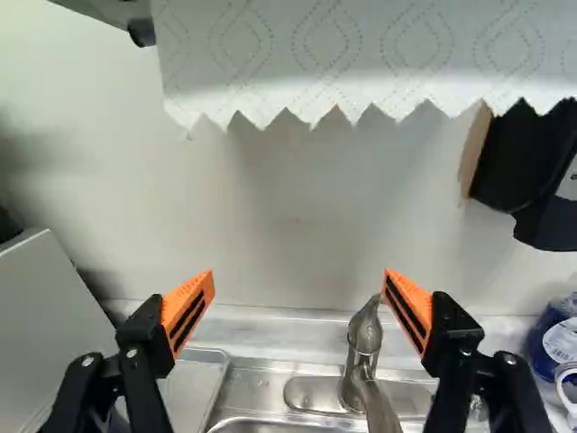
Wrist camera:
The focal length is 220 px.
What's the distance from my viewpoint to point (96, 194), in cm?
36.6 cm
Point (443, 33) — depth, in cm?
9.3 cm
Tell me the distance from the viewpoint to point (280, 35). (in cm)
10.0 cm
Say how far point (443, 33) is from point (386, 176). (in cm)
21.9 cm
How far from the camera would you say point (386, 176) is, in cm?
30.4 cm
